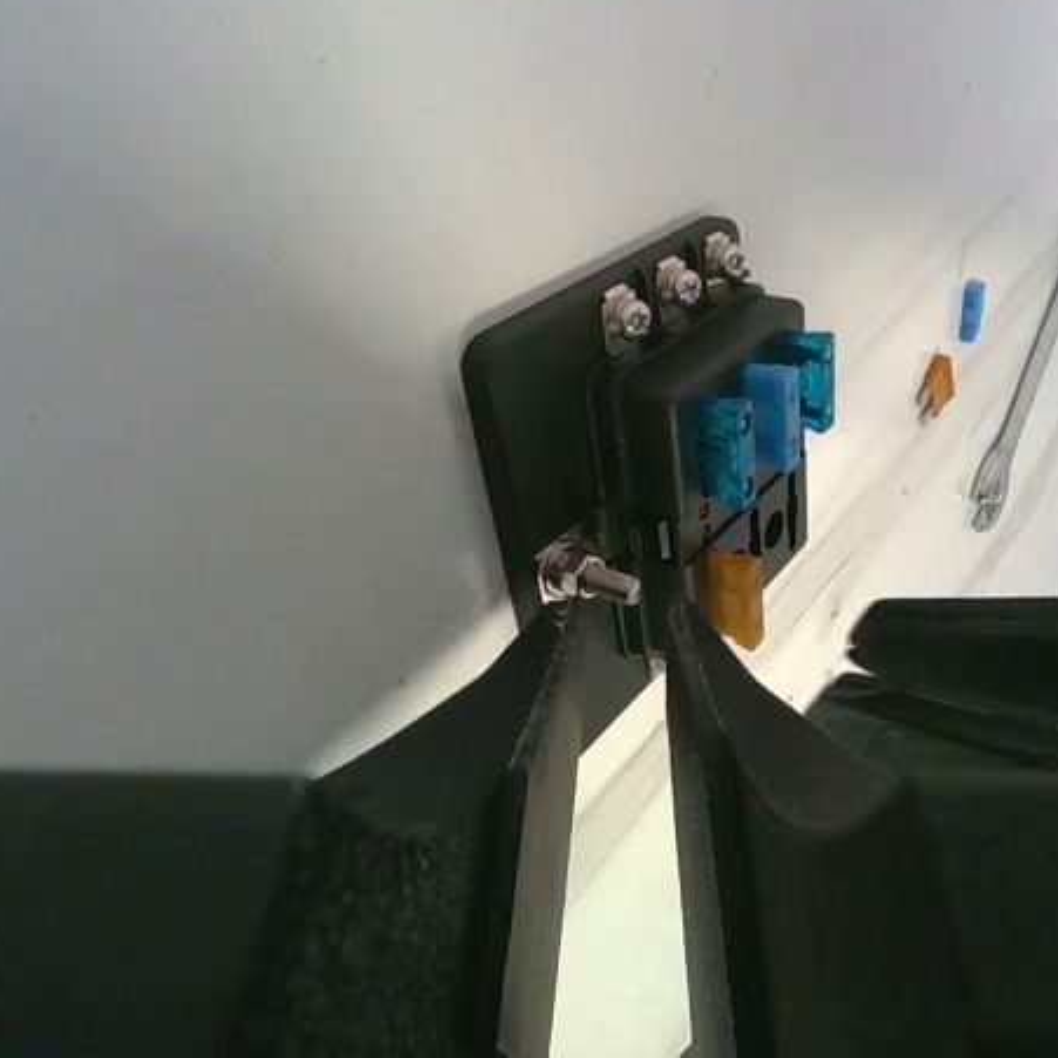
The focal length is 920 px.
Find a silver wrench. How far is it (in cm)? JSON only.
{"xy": [991, 484], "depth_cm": 38.9}
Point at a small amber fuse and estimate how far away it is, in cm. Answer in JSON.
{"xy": [735, 575], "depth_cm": 15.2}
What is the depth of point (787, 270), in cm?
19.7
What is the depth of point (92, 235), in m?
0.084
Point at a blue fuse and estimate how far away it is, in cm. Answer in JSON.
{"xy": [772, 388], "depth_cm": 14.5}
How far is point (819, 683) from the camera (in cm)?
28.1
